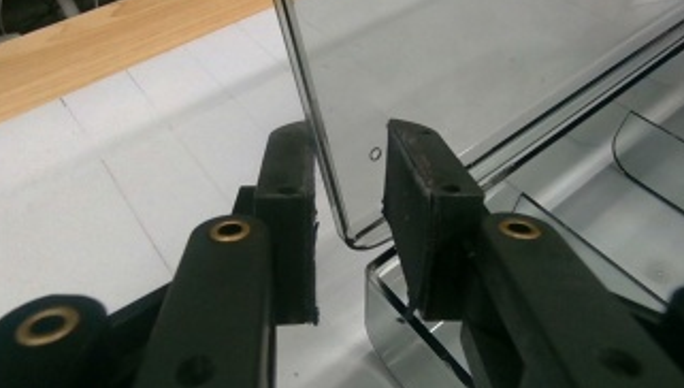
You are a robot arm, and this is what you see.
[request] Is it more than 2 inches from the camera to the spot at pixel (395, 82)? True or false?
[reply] True.
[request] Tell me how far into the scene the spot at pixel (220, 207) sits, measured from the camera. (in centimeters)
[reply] 17.0
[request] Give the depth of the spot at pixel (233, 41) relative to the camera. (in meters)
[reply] 0.231
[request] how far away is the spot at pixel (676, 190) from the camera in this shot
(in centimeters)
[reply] 17.3
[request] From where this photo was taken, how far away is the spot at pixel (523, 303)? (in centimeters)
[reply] 6.2
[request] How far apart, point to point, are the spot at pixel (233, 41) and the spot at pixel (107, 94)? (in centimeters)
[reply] 6.6
